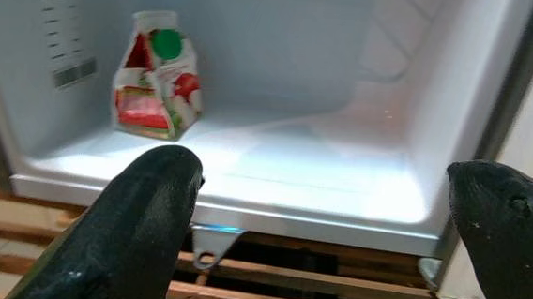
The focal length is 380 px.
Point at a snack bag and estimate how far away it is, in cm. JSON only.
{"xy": [156, 81], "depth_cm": 35.3}
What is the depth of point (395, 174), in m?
0.35
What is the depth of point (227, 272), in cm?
30.7
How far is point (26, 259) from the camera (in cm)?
29.9
